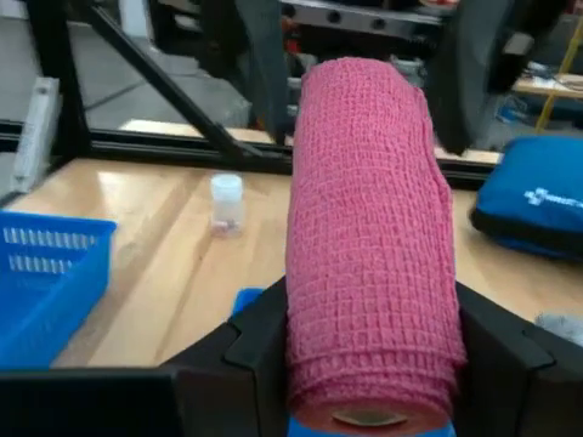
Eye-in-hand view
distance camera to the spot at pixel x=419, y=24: 17.4 centimeters
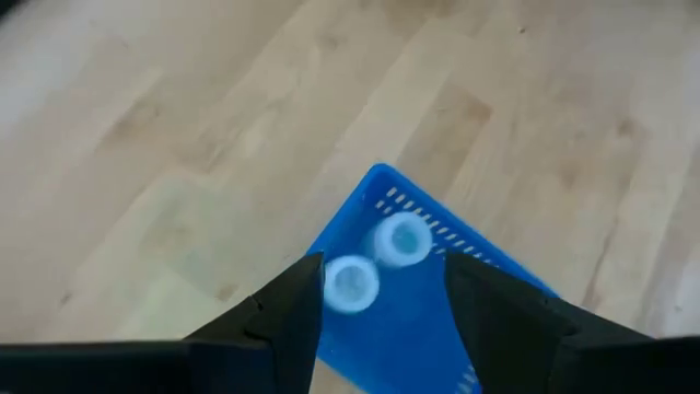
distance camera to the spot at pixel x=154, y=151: 25.5 centimeters
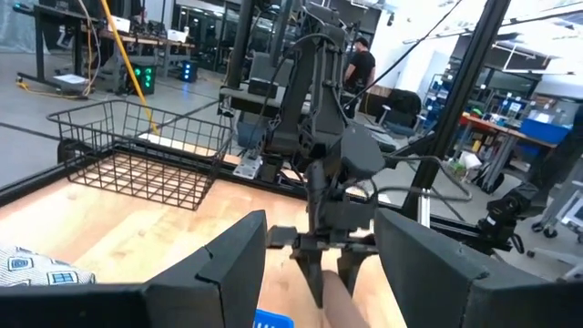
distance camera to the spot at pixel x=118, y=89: 424.2 centimeters
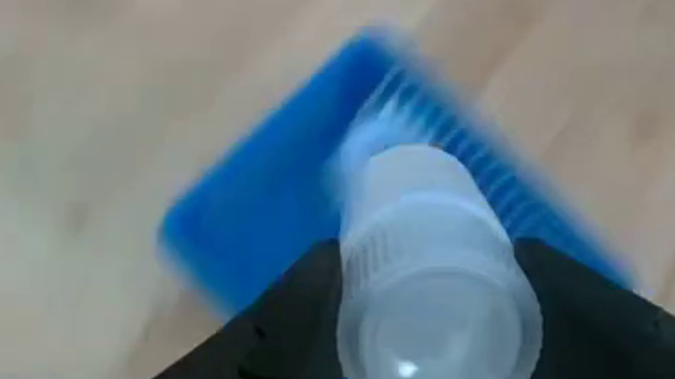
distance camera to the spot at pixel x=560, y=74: 30.5 centimeters
